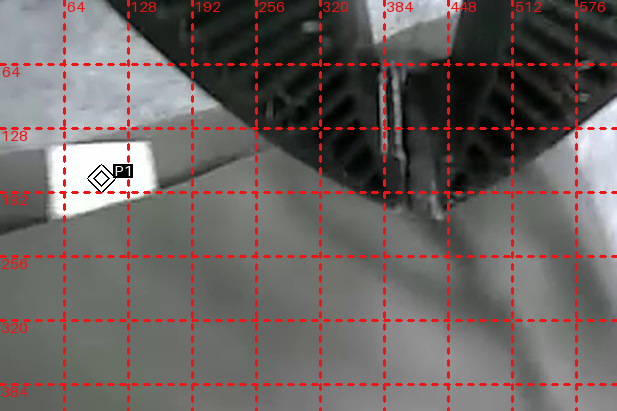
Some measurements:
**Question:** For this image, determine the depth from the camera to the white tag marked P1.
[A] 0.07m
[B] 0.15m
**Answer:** B

